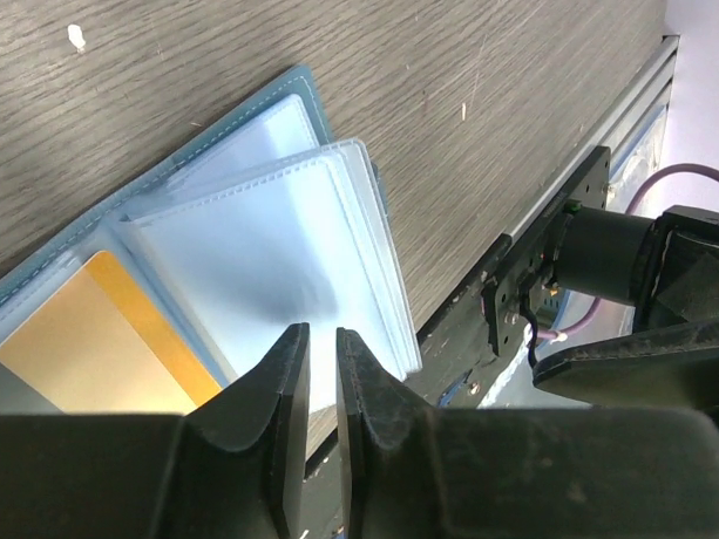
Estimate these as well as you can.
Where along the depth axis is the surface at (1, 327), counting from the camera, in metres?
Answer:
0.108 m.
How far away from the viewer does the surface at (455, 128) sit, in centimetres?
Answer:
25.5 cm.
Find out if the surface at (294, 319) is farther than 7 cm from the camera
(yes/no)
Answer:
Yes.
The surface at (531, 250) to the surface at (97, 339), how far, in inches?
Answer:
11.5 in.
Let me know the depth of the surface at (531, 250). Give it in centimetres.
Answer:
35.2 cm.
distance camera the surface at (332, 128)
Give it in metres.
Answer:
0.189 m.
